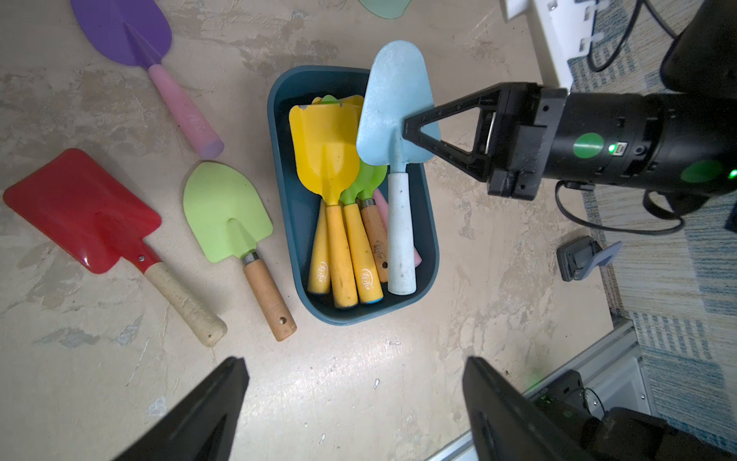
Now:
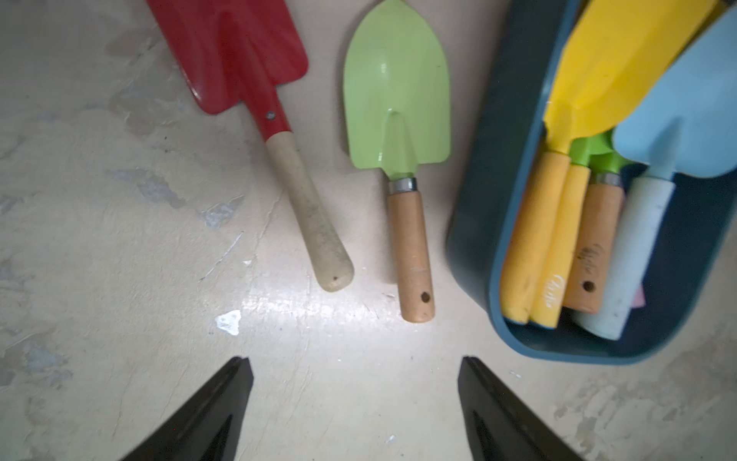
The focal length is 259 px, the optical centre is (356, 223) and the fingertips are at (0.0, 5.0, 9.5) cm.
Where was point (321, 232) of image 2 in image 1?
[194, 313]
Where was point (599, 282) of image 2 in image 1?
[387, 260]
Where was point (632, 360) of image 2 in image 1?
[419, 297]
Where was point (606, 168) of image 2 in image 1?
[364, 197]
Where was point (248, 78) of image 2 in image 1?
[122, 242]
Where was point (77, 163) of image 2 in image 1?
[9, 346]
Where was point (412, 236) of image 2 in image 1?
[261, 287]
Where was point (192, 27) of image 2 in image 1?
[74, 231]
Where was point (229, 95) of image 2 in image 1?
[111, 257]
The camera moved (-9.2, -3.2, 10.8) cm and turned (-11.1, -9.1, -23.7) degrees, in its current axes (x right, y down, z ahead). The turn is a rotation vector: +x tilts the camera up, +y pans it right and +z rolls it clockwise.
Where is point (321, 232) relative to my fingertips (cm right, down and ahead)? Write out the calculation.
Match in image 1: (194, 313)
Lens distortion: small
With the camera's turn undone = (194, 313) rotated by (11.1, 9.1, 23.7) degrees = (239, 200)
Shift in x = 239 - 321 = -82 px
Pixels from centre = 239 - 356 = -117 px
Depth = (focal length * move right - pixels from centre * move ahead) / shift = (259 * (-9.2) - (-117) * 10.8) / (-82) = (-2382.8 - (-1263.6)) / (-82) = -1119.2 / (-82) = 13.6 cm
Right of the camera = (x - centre x) * depth / focal length = (321 - 356) * 13.6 / 259 = -1.8 cm
Down from the camera = (y - centre y) * depth / focal length = (232 - 223) * 13.6 / 259 = 0.5 cm
From the fingertips = (right, down, depth) - fingertips = (-1.8, 0.5, 13.6) - (0.0, 5.0, 9.5) = (-1.8, -4.5, 4.1) cm
Is that point where the fingertips would close? no
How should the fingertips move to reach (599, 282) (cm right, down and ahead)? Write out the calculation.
Match in image 1: (387, 260)
Lens distortion: small
With the camera's turn undone = (387, 260) rotated by (11.1, 9.1, 23.7) degrees = (420, 229)
Shift in x = 420 - 599 = -179 px
Pixels from centre = 420 - 356 = 64 px
Depth = (focal length * move right - pixels from centre * move ahead) / shift = (259 * (-9.2) - 64 * 10.8) / (-179) = (-2382.8 - 691.2) / (-179) = -3074 / (-179) = 17.2 cm
Right of the camera ≈ 16.3 cm
Down from the camera ≈ 3.7 cm
From the fingertips = (right, down, depth) - fingertips = (16.3, 3.7, 17.2) - (0.0, 5.0, 9.5) = (16.3, -1.3, 7.7) cm
Is that point where the fingertips would close? no
